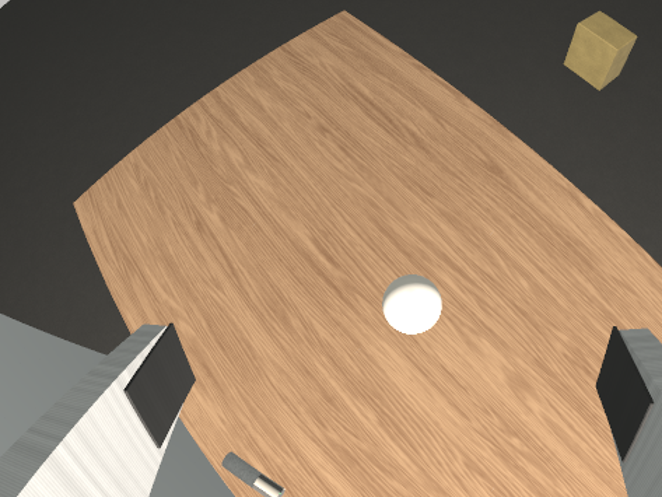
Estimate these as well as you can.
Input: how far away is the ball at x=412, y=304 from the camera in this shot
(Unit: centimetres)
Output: approximately 38.7 cm
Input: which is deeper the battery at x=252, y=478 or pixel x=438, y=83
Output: pixel x=438, y=83
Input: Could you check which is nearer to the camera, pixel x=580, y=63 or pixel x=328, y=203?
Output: pixel x=328, y=203
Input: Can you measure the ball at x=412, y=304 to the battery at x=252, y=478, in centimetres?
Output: approximately 22.7 cm
